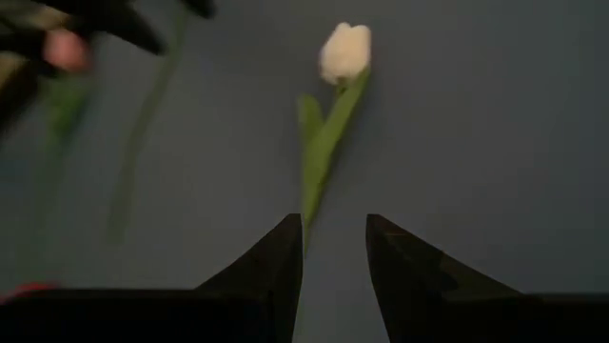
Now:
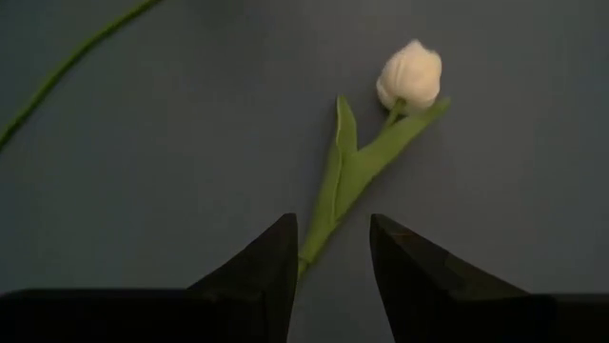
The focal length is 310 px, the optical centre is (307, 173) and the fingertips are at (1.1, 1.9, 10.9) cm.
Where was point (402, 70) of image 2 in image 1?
[332, 56]
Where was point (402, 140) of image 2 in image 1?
[346, 111]
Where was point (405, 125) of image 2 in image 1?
[346, 97]
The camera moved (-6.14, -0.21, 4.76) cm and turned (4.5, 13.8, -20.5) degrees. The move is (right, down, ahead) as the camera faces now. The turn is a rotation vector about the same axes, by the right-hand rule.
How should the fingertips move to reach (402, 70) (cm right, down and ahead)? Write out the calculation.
Same point in image 1: (332, 56)
Lens distortion: small
Corrected for the turn = (332, 56) rotated by (-4.5, -13.8, 20.5) degrees = (293, 86)
Shift in x = 293 − 402 = -109 px
Pixels from centre = 293 − 307 = -14 px
Depth = (focal length × move right − pixels from centre × move ahead) ÷ shift = (310 × (-6.14) − (-14) × 4.76) ÷ (-109) = (-1903.4 − (-66.64)) ÷ (-109) = -1836.76 ÷ (-109) = 16.9 cm
Right of the camera = (x − centre x) × depth ÷ focal length = (402 − 307) × 16.9 ÷ 310 = 5.2 cm
Down from the camera = (y − centre y) × depth ÷ focal length = (70 − 173) × 16.9 ÷ 310 = -5.6 cm
From the fingertips = (right, down, depth) − fingertips = (5.2, -5.6, 16.9) − (1.1, 1.9, 10.9) = (4.1, -7.5, 6.0) cm
Would closing now pinch that exact spot? no
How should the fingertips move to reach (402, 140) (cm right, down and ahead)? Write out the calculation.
Same point in image 1: (346, 111)
Lens distortion: small
Corrected for the turn = (346, 111) rotated by (-4.5, -13.8, 20.5) degrees = (287, 140)
Shift in x = 287 − 402 = -115 px
Pixels from centre = 287 − 307 = -20 px
Depth = (focal length × move right − pixels from centre × move ahead) ÷ shift = (310 × (-6.14) − (-20) × 4.76) ÷ (-115) = (-1903.4 − (-95.2)) ÷ (-115) = -1808.2 ÷ (-115) = 15.7 cm
Right of the camera = (x − centre x) × depth ÷ focal length = (402 − 307) × 15.7 ÷ 310 = 4.8 cm
Down from the camera = (y − centre y) × depth ÷ focal length = (140 − 173) × 15.7 ÷ 310 = -1.7 cm
From the fingertips = (right, down, depth) − fingertips = (4.8, -1.7, 15.7) − (1.1, 1.9, 10.9) = (3.7, -3.6, 4.8) cm
Would closing now pinch that exact spot? no
